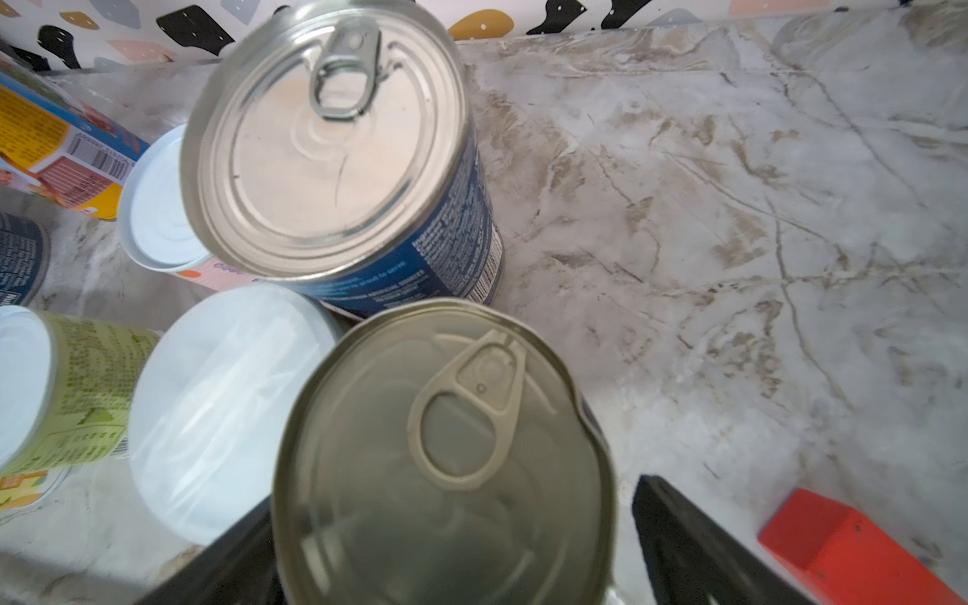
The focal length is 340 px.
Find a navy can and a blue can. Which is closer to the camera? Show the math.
Navy can: pixel (445, 456), depth ≈ 7.0 cm
Blue can: pixel (335, 140), depth ≈ 9.8 cm
Depths: 7.0 < 9.8
Answer: navy can
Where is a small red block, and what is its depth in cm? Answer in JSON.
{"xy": [848, 550], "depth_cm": 11.7}
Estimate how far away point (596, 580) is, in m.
0.064
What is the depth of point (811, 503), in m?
0.135
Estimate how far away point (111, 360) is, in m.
0.177
